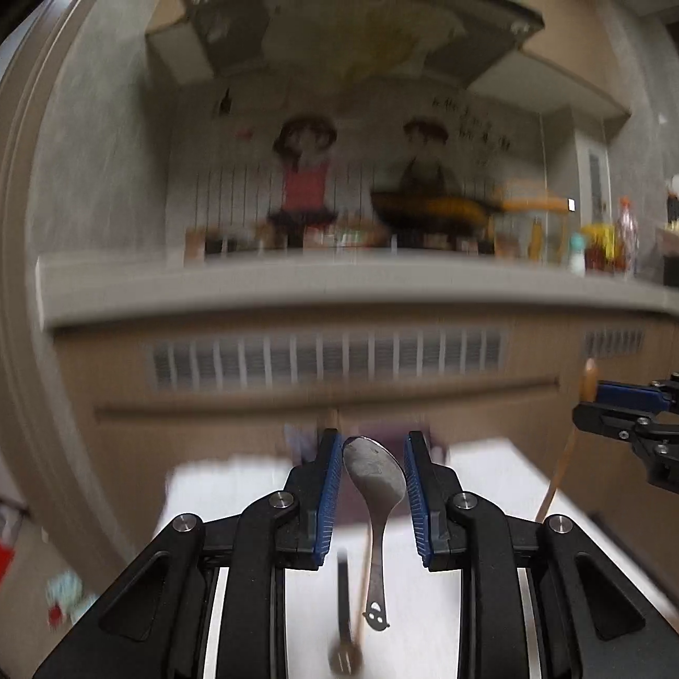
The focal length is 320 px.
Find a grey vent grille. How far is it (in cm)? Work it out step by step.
Pixel: (252, 361)
Edge pixels: (328, 334), (330, 380)
Apparent span = √((330 - 328)² + (380 - 334)²) = 46 px
True span ≈ 6.8 cm
Distance = focal length · true span / apparent span = 320 · 6.8 / 46 = 47.3 cm
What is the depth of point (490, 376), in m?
0.53
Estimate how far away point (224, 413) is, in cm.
46.4
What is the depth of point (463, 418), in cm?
54.1
